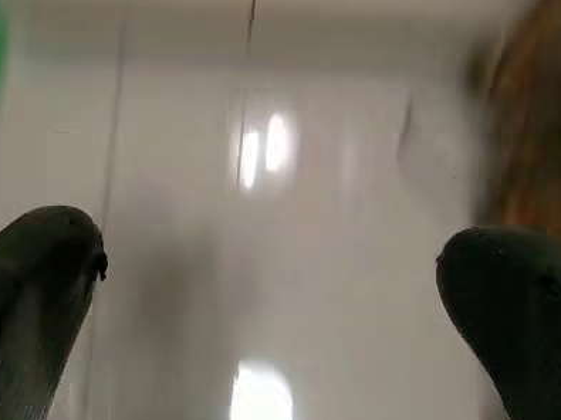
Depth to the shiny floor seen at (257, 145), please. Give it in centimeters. 82
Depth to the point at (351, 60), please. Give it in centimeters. 85
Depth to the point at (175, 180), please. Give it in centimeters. 80
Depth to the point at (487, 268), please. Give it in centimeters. 9
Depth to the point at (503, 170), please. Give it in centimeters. 85
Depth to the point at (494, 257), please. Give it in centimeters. 9
